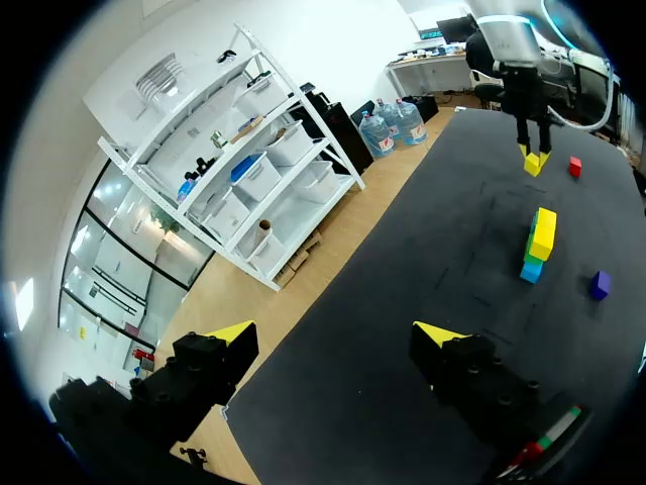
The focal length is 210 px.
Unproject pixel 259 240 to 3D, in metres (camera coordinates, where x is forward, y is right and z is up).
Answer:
(1.418, -0.507, 0.042)

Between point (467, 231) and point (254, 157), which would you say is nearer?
point (467, 231)

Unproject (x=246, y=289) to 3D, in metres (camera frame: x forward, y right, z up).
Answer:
(1.802, -0.785, -0.386)

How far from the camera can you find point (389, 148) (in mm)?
1835

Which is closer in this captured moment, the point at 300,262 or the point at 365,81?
the point at 300,262

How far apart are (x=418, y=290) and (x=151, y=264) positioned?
10.222ft

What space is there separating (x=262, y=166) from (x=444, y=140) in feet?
3.49

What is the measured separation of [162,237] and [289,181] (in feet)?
7.26

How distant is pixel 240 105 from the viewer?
108.6 cm

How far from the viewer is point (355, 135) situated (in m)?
1.73

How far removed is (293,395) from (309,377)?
5.0 cm

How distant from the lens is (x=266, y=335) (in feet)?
4.51

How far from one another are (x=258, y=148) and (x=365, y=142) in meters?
1.01

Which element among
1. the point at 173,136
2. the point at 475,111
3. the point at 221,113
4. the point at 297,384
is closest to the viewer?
the point at 297,384

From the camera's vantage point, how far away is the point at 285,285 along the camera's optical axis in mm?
1571

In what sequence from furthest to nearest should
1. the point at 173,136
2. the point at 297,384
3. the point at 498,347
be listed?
the point at 173,136
the point at 297,384
the point at 498,347

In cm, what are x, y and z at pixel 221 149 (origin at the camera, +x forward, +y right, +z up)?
(112.2, -71.3, 62.7)

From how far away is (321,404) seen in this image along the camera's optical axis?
27.6 centimetres

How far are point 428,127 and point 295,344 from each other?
2223 millimetres

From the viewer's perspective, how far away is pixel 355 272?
0.40 metres

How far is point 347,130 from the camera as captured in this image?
166.4cm

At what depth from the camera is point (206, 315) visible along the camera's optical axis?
193.0cm

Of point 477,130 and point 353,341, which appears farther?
point 477,130
